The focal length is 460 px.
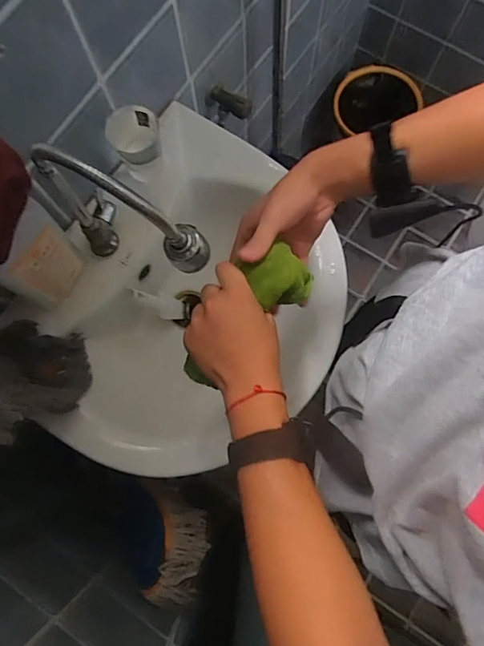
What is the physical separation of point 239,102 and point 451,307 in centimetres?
63.1

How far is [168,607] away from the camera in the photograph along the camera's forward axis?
2.512 ft

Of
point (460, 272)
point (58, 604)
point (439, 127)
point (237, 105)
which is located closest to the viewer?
point (460, 272)

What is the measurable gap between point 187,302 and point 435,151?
0.50m

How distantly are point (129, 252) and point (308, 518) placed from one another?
0.47 metres

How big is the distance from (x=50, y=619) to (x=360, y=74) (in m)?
1.51

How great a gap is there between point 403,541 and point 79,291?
52.4cm

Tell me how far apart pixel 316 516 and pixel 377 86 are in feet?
4.56

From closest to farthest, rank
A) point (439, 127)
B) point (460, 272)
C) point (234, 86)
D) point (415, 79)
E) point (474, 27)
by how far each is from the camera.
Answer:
point (460, 272) → point (439, 127) → point (234, 86) → point (474, 27) → point (415, 79)

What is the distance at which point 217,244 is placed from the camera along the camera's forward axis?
29.08 inches

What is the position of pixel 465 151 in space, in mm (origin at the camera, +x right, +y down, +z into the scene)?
(201, -154, 413)

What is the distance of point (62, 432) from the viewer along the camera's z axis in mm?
645

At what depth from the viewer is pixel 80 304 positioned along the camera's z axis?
677 mm

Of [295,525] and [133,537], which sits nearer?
[295,525]

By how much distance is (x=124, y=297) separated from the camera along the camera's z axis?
27.51 inches

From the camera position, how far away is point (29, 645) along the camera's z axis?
0.52 meters

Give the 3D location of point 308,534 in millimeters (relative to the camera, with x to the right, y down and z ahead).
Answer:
(52, 165, 358)

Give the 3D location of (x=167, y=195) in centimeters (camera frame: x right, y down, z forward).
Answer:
(-11.6, -19.8, 71.6)

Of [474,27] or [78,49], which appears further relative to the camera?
[474,27]

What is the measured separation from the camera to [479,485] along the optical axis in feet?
0.80

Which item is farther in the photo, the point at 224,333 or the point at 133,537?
the point at 133,537

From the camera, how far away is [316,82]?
4.881 feet

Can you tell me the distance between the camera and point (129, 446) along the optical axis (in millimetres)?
656
